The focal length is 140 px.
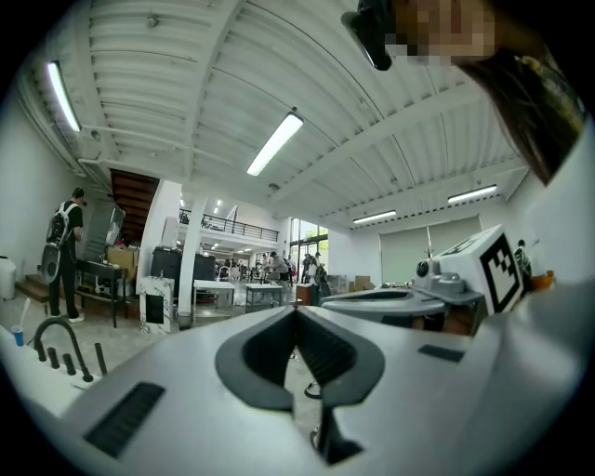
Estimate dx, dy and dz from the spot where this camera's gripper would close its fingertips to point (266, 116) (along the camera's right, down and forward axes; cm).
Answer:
(-34.2, -148.0, 121.0)

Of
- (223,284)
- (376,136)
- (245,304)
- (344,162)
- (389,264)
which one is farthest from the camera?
(389,264)

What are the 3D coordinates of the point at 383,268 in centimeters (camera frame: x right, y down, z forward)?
(308.5, 105.0, 435.3)

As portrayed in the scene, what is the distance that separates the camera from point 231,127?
1439 mm

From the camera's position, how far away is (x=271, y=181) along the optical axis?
2658mm

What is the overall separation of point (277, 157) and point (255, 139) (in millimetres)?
453

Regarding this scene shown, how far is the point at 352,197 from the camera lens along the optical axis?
307.2cm

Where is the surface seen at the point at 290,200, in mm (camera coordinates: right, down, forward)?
(-110, -941, 3402)

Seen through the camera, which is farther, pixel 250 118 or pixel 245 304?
pixel 245 304

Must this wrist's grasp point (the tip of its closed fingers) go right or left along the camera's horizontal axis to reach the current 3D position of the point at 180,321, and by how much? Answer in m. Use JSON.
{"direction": "left", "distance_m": 1.791}

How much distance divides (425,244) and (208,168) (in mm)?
5995

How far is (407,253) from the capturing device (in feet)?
12.58

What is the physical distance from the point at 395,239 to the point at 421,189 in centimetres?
242.9

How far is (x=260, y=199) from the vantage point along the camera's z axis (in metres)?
3.20

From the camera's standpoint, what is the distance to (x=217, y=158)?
172.8cm

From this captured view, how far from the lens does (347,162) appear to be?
2006mm

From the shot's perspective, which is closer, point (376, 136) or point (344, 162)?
point (376, 136)

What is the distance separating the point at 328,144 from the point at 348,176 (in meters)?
0.84

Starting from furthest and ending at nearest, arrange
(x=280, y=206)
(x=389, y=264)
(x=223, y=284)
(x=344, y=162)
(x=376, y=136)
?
(x=389, y=264)
(x=280, y=206)
(x=223, y=284)
(x=344, y=162)
(x=376, y=136)

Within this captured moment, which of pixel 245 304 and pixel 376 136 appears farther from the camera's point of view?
pixel 245 304

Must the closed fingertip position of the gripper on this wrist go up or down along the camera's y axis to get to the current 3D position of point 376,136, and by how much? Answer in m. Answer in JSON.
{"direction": "up", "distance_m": 1.255}

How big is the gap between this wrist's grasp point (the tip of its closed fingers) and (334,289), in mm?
5719

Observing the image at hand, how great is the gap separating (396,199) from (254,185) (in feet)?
10.28

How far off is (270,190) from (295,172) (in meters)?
0.83

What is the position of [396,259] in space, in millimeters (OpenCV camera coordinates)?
(3412, 731, 4079)

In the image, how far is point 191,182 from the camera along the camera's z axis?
7.202 feet

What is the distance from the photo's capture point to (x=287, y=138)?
1325 mm
